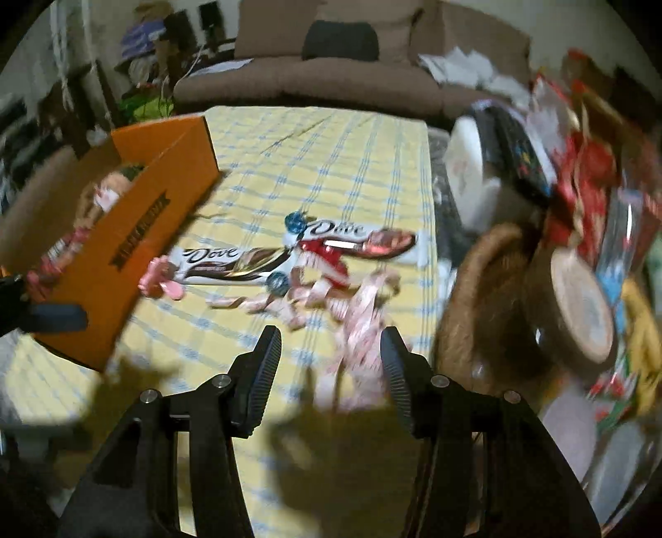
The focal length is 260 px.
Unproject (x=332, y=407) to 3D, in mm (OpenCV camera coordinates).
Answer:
(3, 101, 167)

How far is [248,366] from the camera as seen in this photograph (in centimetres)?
8.7

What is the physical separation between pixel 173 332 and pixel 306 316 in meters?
0.124

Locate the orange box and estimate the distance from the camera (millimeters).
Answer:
(137,232), 198 millimeters

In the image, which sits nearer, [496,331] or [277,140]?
[496,331]

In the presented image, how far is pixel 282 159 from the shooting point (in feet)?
1.132

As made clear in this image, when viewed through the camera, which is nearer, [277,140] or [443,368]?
[443,368]

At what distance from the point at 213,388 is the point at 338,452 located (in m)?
0.125

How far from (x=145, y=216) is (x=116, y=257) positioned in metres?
0.052

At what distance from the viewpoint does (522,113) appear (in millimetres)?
691

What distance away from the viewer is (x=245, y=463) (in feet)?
0.460

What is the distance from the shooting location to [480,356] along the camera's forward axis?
17.4cm

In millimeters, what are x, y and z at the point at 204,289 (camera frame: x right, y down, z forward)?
(-118, 20, 224)

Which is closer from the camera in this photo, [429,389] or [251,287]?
[429,389]

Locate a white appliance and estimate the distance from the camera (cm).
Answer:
(476,174), 22.7 cm

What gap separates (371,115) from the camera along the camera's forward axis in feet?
1.506

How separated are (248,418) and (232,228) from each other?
236mm

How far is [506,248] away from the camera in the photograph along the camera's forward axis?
0.193 m

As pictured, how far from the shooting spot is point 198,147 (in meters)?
0.253

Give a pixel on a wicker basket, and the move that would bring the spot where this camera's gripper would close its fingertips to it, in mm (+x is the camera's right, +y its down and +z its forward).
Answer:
[476, 298], offset (94, -17, 16)

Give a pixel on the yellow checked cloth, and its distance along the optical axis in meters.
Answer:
(331, 157), 0.351 meters

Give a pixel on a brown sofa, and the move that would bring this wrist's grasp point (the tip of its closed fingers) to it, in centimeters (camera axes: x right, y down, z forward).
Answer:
[310, 79], offset (-6.9, -76.5, 66.3)
